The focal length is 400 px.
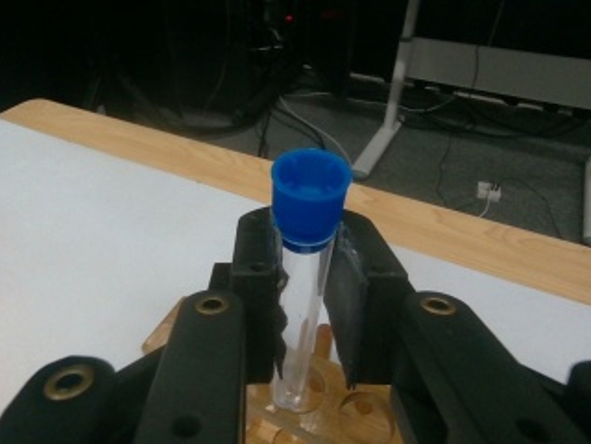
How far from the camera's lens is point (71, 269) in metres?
0.33

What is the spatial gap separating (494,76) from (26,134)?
1.49 m

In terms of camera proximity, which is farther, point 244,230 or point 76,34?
point 76,34

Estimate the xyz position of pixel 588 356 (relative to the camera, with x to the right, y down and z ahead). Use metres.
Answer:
(0.198, 0.091, 0.290)

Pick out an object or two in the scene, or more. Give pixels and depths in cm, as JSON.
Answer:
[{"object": "wooden rack", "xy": [335, 394], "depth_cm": 17.3}, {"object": "blue cap", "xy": [311, 198], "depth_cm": 7.5}]

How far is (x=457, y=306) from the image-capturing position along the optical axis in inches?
2.82

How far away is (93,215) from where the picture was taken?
0.38m

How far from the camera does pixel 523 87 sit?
146.4 centimetres

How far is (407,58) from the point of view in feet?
4.99

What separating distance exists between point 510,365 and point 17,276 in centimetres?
37.5

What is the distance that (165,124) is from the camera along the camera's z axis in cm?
156.7

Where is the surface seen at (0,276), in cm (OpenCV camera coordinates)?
(-25.1, 4.7, 32.0)

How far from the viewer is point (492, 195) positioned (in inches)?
56.94

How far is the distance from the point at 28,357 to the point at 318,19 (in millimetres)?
1866

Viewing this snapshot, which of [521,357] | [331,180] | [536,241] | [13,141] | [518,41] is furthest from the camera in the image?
[518,41]

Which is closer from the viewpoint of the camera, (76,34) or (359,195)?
(359,195)

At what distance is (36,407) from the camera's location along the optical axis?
4.9 centimetres

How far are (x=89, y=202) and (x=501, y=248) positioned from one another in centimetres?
40.7
